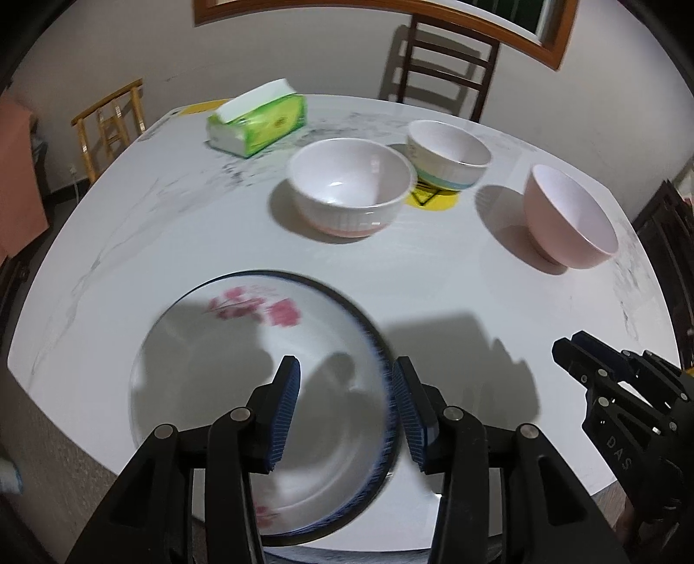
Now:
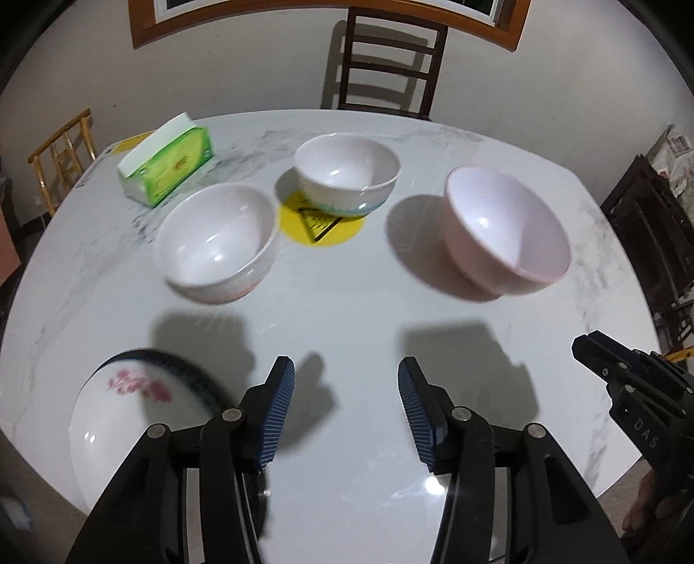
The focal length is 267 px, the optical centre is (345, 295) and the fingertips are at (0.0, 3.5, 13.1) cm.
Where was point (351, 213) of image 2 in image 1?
[452, 186]
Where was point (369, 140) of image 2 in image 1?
[460, 130]
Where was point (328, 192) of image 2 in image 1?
[441, 164]
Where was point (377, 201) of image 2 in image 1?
[472, 181]
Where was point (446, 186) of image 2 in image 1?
[531, 175]
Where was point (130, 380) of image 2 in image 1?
[243, 301]
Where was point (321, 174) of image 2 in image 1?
[434, 148]
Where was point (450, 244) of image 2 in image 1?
[535, 221]
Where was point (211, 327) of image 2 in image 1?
[333, 260]
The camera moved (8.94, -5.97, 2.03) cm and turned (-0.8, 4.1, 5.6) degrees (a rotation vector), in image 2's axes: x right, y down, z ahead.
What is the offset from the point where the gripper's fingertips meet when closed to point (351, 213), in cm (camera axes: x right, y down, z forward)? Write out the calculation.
Same point in image 1: (452, 186)
Lens distortion: too large to triangulate
Depth by eye: about 26.5 cm
Right of the camera: about 0.6 cm
Down from the camera: about -8.4 cm
Offset = (right, down, depth) - fingertips = (0.6, -8.4, 26.5) - (0.0, 3.5, 13.1) = (0.6, -11.9, 13.4) cm
Between the fingers? no
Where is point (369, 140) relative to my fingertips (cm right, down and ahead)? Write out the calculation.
Same point in image 1: (460, 130)
Lens distortion: too large to triangulate
Depth by eye: about 28.1 cm
Right of the camera: about 2.8 cm
Down from the camera: about -18.5 cm
Offset = (right, down, depth) - fingertips = (2.8, -18.5, 28.1) - (0.0, 3.5, 13.1) = (2.8, -22.0, 15.0) cm
Between the fingers? no
